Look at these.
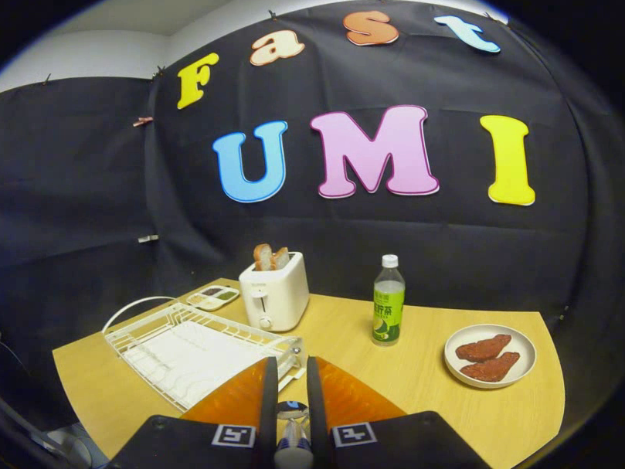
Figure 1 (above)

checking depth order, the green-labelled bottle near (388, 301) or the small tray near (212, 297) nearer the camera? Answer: green-labelled bottle
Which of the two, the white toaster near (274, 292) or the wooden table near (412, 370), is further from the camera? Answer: white toaster
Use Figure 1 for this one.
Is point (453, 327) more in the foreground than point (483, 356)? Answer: no
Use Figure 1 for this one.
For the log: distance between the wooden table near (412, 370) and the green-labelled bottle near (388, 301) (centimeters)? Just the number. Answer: 16.2
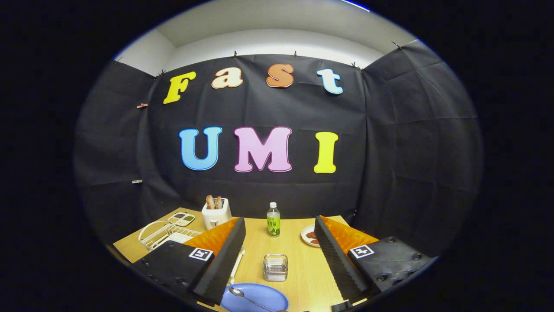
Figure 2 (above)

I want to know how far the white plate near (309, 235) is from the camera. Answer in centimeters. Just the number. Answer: 59.5
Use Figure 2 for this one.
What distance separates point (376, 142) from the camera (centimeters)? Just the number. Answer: 86.5
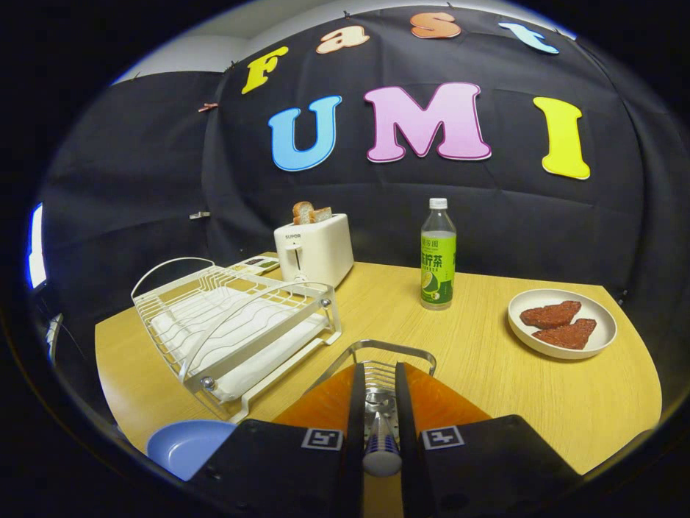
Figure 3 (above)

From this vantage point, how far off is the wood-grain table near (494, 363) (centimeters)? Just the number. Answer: 23.5
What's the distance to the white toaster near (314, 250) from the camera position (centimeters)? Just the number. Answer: 47.7
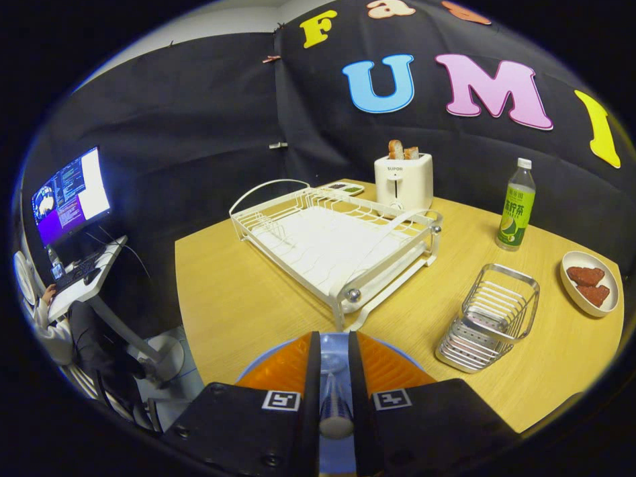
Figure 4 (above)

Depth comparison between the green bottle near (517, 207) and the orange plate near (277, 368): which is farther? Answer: green bottle
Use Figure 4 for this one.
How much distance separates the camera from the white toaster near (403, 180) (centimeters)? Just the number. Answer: 44.8
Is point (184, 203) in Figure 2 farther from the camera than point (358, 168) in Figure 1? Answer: yes
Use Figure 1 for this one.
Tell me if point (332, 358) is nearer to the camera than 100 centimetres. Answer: yes
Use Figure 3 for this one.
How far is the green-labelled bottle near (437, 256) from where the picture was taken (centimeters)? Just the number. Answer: 36.8
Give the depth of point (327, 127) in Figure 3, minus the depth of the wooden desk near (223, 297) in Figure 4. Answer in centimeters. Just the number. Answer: 30.8
